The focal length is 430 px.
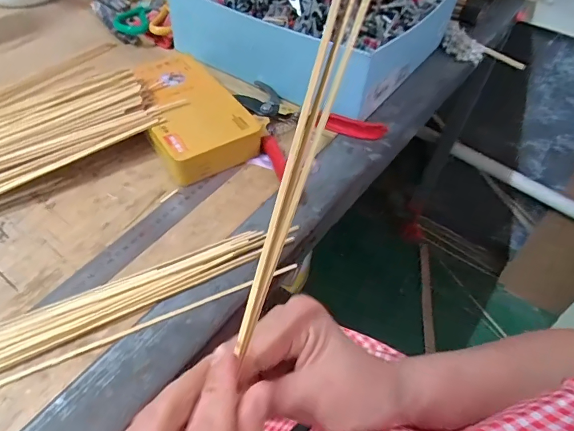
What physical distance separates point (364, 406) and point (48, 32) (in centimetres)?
66.9

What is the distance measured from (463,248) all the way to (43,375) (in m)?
1.144

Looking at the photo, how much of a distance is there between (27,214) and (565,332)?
0.496 metres

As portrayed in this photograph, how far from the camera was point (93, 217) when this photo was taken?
1.336ft

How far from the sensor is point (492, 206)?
1128mm

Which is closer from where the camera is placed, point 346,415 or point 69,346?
point 346,415

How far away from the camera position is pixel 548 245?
1.097 metres

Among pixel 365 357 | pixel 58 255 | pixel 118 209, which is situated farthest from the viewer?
pixel 118 209

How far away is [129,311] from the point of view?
35.0 cm

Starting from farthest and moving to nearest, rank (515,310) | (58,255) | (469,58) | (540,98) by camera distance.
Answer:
1. (515,310)
2. (540,98)
3. (469,58)
4. (58,255)

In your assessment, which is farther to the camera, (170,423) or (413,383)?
(413,383)

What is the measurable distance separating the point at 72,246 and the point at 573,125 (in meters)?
0.984

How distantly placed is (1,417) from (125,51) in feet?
1.624

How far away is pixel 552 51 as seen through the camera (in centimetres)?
85.3

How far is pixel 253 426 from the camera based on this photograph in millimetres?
185

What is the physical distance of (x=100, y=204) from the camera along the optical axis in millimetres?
419

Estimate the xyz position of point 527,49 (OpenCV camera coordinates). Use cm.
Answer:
(45.4, -31.8, 85.3)

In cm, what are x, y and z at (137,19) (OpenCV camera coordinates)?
(-23.8, -31.2, 65.3)

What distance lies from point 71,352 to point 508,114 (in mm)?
972

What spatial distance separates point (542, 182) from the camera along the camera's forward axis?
1.026 meters

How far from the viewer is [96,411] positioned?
303 mm

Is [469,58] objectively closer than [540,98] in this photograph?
Yes

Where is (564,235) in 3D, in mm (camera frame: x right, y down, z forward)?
(649, 46, 1075)
